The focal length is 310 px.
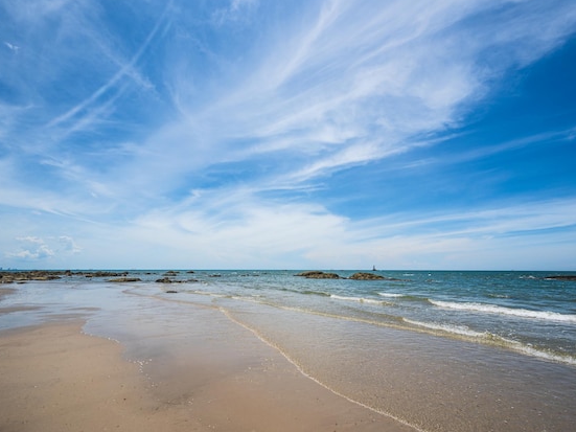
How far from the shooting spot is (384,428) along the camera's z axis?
537 centimetres

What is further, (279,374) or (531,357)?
(531,357)

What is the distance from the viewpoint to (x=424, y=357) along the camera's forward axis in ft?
32.1

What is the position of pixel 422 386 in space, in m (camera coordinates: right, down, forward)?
(3.18, 4.04, 7.31)

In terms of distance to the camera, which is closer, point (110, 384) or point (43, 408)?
point (43, 408)

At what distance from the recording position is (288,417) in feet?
18.4

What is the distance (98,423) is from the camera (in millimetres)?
5136

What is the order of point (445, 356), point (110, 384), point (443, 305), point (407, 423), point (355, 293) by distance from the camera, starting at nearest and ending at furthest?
point (407, 423) → point (110, 384) → point (445, 356) → point (443, 305) → point (355, 293)

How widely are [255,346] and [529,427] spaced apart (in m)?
7.61

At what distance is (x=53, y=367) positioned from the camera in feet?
26.0

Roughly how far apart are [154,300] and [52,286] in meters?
28.2

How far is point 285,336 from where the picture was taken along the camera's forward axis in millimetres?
12569

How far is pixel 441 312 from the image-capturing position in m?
20.4

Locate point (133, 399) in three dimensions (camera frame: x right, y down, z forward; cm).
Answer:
(-309, 368, 616)

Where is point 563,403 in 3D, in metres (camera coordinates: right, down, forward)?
(5.88, 4.01, 6.62)

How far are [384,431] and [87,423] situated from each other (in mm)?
4966

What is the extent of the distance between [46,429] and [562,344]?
51.2ft

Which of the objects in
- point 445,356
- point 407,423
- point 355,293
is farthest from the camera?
point 355,293

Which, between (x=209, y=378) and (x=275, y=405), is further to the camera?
(x=209, y=378)

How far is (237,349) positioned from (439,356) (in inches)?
257

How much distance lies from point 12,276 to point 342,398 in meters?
81.0

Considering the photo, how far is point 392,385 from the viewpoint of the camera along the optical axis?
735 centimetres

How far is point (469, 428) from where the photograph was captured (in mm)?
5436
